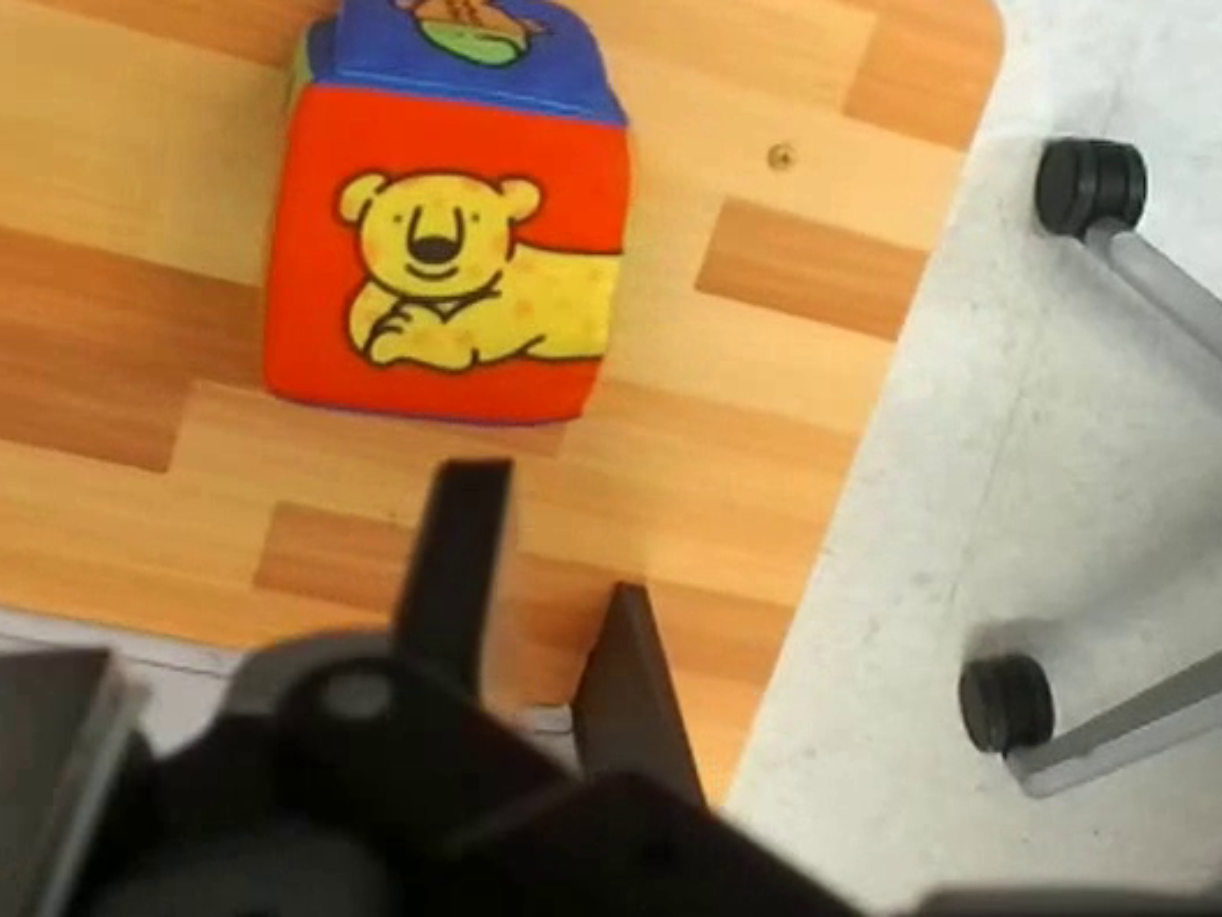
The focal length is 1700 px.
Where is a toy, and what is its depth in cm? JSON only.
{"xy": [447, 241], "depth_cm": 41.3}
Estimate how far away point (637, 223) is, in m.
0.483
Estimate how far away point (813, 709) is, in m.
1.175
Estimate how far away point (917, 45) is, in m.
0.479
